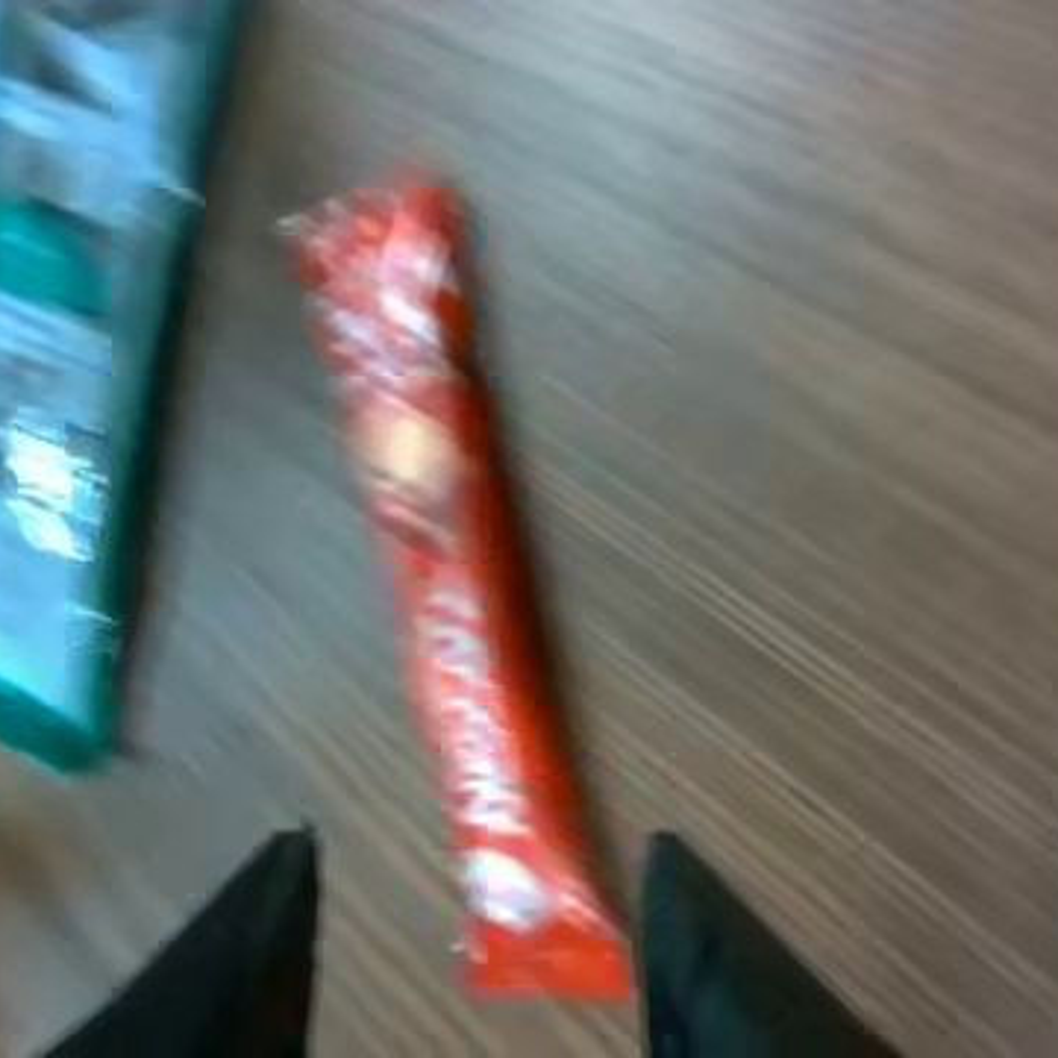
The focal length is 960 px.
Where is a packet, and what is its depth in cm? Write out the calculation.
Location: (380, 239)
Edge pixels: (368, 192), (558, 993)
Apparent size = √((558 - 368)² + (993 - 192)²) = 823 px
Real size ≈ 15.9 cm
Depth = focal length · real size / apparent size = 960 · 15.9 / 823 = 18.5 cm
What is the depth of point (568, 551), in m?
0.173
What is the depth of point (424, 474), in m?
0.177
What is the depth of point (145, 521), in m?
0.237
